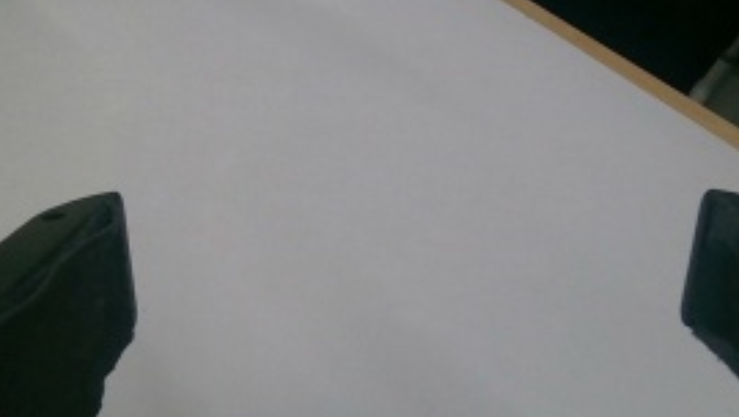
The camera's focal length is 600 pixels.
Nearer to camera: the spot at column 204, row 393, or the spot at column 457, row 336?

the spot at column 204, row 393

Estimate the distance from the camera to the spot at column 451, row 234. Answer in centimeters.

24.1 cm

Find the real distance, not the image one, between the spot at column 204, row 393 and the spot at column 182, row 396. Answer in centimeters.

0.6 cm

